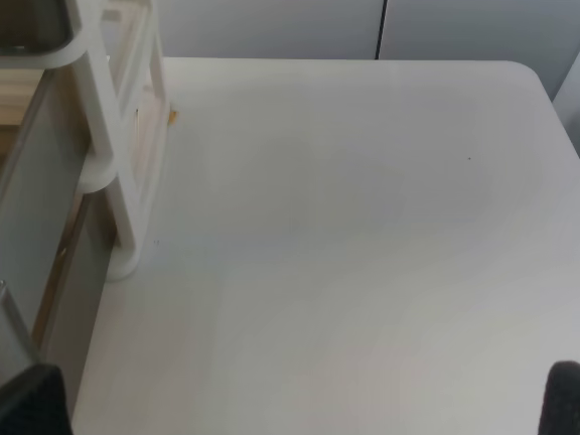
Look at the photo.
- measured depth of the glossy smoky drawer wall at column 21, row 204: 11.4 in
- pixel column 333, row 55 distance to camera: 28.5 in
- measured depth of pixel column 162, row 112: 21.6 in
- pixel column 173, row 420 z-depth: 15.1 in
